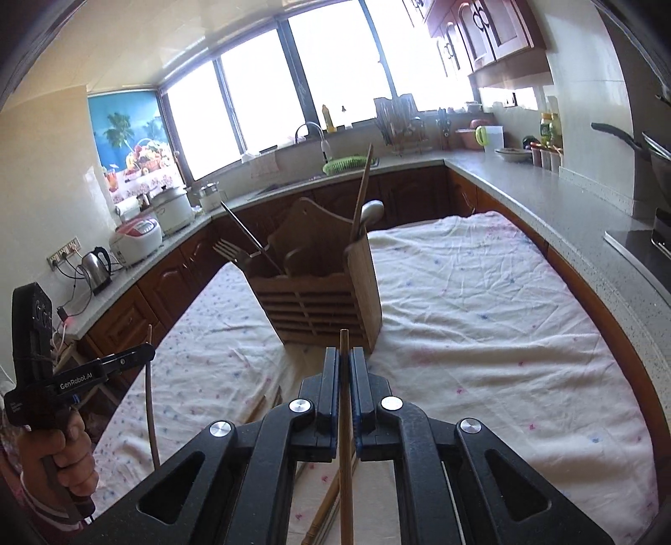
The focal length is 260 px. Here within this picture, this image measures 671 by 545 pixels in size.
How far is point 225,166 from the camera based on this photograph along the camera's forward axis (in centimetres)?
195.1

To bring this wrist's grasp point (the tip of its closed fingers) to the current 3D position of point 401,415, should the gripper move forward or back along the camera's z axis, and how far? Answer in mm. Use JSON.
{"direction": "back", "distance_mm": 59}

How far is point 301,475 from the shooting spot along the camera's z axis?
0.651 feet

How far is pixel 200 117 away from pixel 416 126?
74.11 inches

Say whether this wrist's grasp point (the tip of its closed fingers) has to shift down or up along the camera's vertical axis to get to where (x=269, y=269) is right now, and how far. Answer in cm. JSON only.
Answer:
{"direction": "up", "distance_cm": 6.1}

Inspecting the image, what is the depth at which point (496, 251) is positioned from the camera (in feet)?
1.372

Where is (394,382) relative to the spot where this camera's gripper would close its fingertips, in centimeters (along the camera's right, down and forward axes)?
(5.8, 6.8, 14.0)

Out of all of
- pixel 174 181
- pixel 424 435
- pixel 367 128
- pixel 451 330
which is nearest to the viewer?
pixel 424 435

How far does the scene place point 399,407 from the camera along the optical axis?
0.244 ft

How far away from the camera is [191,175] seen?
2032 millimetres

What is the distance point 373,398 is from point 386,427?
0.012 m

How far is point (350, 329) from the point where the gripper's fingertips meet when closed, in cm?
17.4

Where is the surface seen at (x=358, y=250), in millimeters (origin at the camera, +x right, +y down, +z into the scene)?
(19, -40, 272)

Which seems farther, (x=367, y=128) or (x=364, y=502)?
(x=367, y=128)

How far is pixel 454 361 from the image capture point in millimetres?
265

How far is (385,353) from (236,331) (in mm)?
266

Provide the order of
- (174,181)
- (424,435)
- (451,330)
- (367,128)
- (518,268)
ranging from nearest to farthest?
(424,435) → (451,330) → (518,268) → (367,128) → (174,181)

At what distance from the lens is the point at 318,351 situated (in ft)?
1.120

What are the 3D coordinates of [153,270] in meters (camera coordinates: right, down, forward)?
(-0.921, -0.085, 1.025)

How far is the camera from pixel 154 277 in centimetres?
102.8

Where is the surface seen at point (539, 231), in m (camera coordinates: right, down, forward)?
(0.384, -0.109, 0.383)

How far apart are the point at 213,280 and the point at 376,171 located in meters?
0.951

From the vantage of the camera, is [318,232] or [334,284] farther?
[318,232]

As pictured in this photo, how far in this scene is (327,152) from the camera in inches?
60.67

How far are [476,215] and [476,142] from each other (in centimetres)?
106.7

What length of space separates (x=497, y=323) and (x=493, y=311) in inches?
0.96
